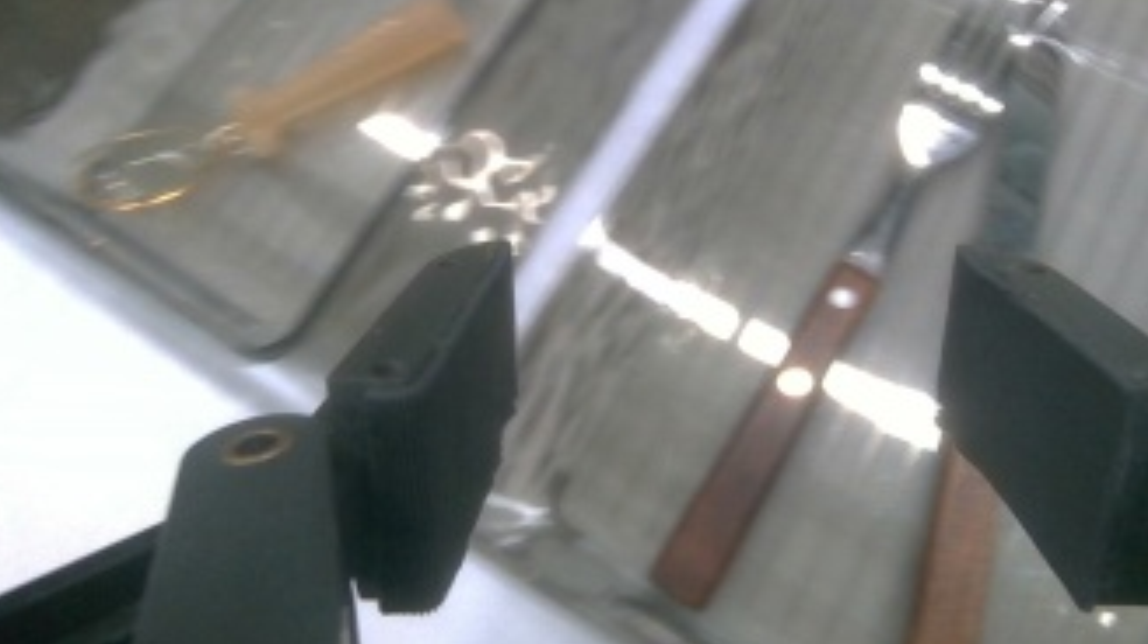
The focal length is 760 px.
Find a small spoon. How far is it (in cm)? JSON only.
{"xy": [145, 169], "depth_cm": 25.0}
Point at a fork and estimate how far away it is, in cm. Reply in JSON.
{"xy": [953, 106], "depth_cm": 23.7}
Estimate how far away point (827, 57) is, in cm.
24.7
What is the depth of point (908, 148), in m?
0.234
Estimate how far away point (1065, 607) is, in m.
0.186
